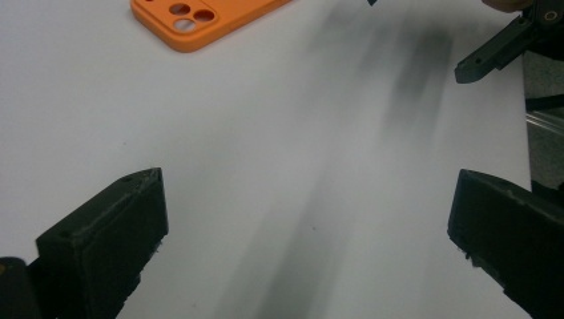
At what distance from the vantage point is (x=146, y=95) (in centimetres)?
20.1

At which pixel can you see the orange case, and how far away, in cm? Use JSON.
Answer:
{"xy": [198, 20], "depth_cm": 24.2}

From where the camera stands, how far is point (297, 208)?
0.174 m

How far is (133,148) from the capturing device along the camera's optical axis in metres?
0.179

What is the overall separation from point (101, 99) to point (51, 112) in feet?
0.099

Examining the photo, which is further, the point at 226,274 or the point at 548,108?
the point at 548,108

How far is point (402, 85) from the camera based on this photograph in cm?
24.1

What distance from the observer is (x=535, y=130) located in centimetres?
145.7

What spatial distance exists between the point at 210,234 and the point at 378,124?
14.2 cm

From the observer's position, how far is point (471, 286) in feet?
0.536

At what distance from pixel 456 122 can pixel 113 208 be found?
9.59 inches

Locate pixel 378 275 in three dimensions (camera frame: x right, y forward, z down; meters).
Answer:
(0.053, 0.159, 0.064)

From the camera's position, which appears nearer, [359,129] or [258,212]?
[258,212]

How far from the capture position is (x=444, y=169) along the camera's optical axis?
0.203 metres

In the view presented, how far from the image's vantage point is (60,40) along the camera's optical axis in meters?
0.218

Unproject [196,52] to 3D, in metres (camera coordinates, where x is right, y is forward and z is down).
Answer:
(-0.068, 0.229, -0.085)

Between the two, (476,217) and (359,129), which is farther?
(359,129)

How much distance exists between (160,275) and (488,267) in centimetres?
13.9
